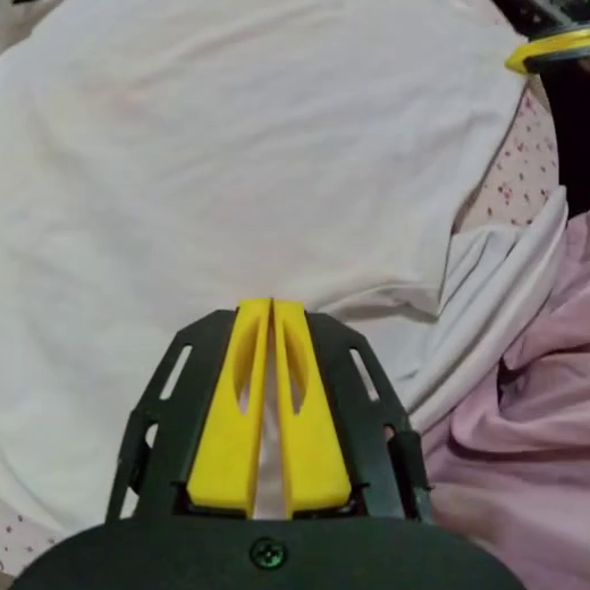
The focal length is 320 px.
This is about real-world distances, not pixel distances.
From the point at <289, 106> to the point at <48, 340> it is twenty-four centimetres.
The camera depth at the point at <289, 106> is twenty-two centimetres.
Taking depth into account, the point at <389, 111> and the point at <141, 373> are twenty-six centimetres apart.
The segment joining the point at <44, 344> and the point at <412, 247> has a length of twenty-five centimetres.
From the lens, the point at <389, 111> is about twenty-three centimetres away.
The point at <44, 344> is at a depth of sixteen centimetres.
